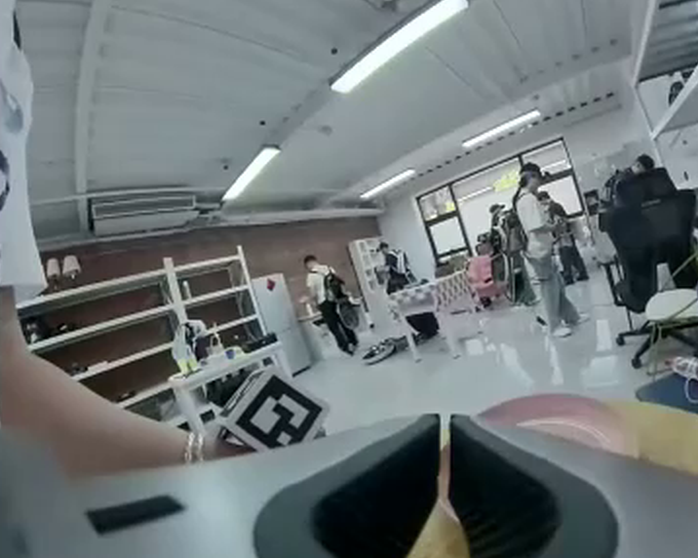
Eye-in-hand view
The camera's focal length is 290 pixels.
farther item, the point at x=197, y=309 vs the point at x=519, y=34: The point at x=197, y=309
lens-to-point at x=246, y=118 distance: 2.86 metres
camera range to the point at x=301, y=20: 1.79 metres
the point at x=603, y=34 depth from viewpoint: 1.80 metres
